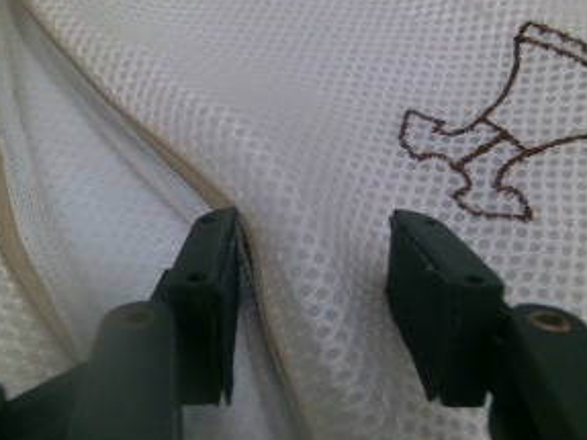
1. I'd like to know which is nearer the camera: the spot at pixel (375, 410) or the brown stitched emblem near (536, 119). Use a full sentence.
Between the spot at pixel (375, 410) and the brown stitched emblem near (536, 119), the one that comes first in depth is the spot at pixel (375, 410).
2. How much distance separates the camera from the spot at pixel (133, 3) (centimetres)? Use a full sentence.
The spot at pixel (133, 3) lies at roughly 15.7 centimetres from the camera.
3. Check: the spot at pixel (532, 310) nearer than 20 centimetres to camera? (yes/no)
yes
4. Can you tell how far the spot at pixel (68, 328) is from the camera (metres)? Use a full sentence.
The distance between the lens and the spot at pixel (68, 328) is 0.090 metres.
